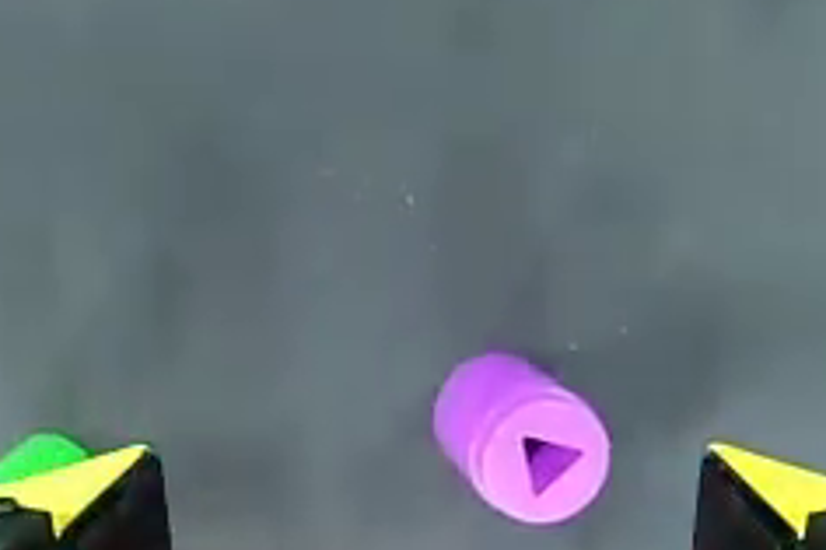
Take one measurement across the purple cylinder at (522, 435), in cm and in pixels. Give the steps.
Physical size ≈ 3.1 cm
Edges: (480, 500), (558, 383)
Apparent size = √((558 − 480)² + (500 − 383)²) = 141 px
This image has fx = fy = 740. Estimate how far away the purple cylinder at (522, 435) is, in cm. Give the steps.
Depth = focal length × physical size / apparent size = 740 × 3.1 / 141 = 16.3 cm
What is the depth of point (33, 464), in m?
0.161
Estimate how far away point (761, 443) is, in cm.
21.3
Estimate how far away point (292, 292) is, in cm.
19.6
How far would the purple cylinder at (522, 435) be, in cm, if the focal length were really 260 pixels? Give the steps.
Depth = focal length × physical size / apparent size = 260 × 3.1 / 141 = 5.7 cm
